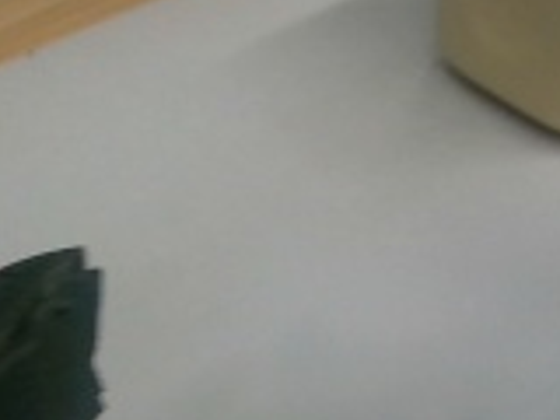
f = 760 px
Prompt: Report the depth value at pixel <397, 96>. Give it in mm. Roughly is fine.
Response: 290

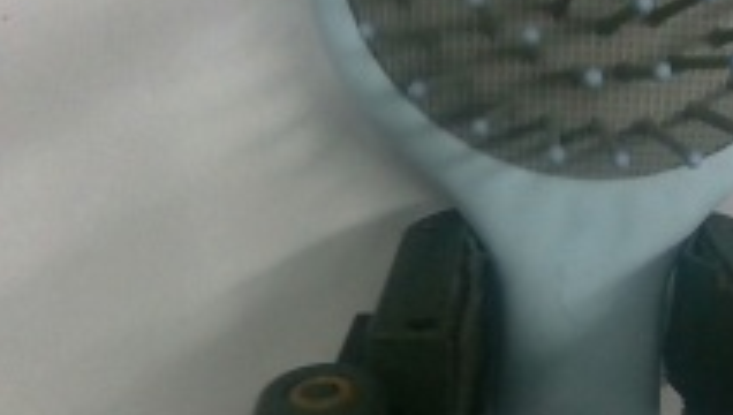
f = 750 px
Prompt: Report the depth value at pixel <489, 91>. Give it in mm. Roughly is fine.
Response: 84

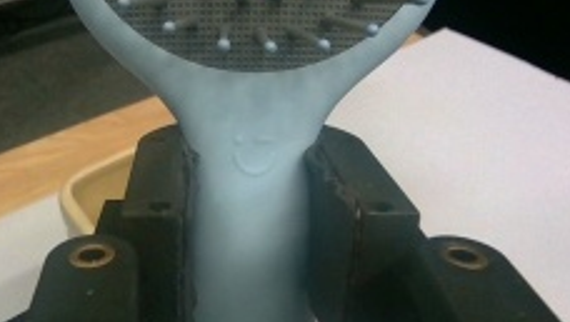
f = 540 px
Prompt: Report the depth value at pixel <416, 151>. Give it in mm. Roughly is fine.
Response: 460

